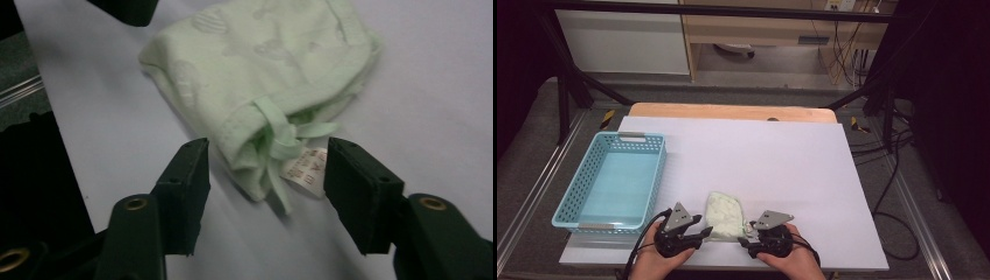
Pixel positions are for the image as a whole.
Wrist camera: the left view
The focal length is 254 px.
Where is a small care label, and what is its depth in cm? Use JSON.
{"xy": [306, 168], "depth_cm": 11.7}
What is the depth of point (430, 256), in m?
0.048
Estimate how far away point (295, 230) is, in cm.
10.4
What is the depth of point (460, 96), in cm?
13.1
